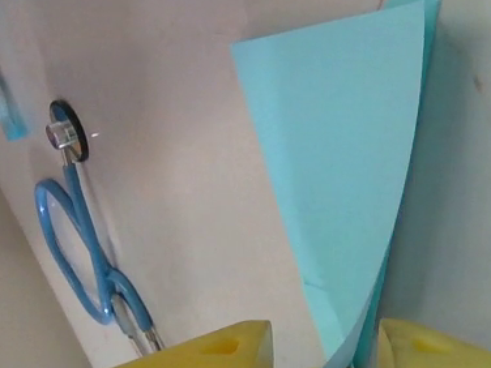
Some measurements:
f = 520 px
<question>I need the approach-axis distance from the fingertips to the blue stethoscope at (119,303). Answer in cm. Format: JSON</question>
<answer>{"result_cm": 24.9}</answer>
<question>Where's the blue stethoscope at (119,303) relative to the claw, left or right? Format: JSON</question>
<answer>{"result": "left"}</answer>
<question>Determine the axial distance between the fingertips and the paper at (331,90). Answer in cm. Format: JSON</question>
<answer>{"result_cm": 8.5}</answer>
